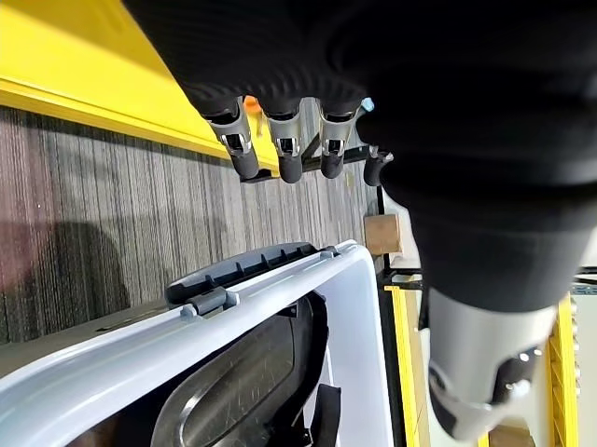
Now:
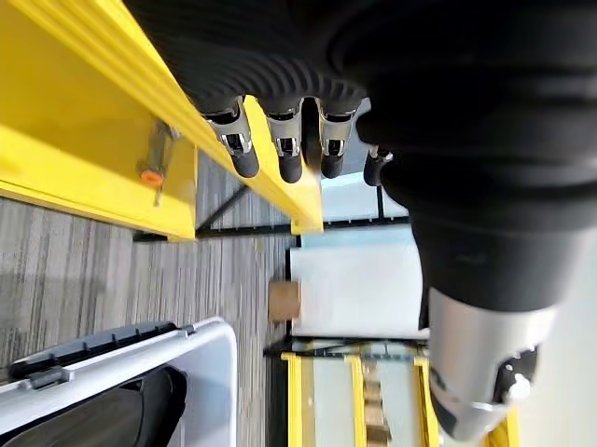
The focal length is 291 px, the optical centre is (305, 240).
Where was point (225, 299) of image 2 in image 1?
[326, 235]
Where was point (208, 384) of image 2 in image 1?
[351, 306]
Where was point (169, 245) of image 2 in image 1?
[271, 185]
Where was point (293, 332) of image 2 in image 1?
[392, 265]
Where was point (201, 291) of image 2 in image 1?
[304, 228]
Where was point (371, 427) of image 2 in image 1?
hidden
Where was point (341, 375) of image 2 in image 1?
hidden
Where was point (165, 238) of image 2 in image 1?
[269, 175]
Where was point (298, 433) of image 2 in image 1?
[409, 361]
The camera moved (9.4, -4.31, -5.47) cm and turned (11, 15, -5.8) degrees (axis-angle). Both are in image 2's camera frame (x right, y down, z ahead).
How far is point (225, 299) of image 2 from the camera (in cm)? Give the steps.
Same point in image 1: (326, 235)
Lens distortion: small
Without the rotation = (326, 235) rotated by (-11, -15, 5.8) degrees = (246, 290)
Parallax in x = 246 - 225 = 21 px
Pixels from centre = 246 - 305 = -59 px
Depth = (focal length * move right - pixels from centre * move ahead) / parallax = (291 * 9.4 - (-59) * (-5.47)) / 21 = (2735.4 - 322.73) / 21 = 2412.67 / 21 = 114.9 cm
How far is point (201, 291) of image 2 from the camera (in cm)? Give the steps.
Same point in image 1: (304, 228)
Lens distortion: small
Without the rotation = (304, 228) rotated by (-11, -15, 5.8) degrees = (224, 281)
Parallax in x = 224 - 201 = 23 px
Pixels from centre = 224 - 305 = -81 px
Depth = (focal length * move right - pixels from centre * move ahead) / parallax = (291 * 9.4 - (-81) * (-5.47)) / 23 = (2735.4 - 443.07) / 23 = 2292.33 / 23 = 99.7 cm
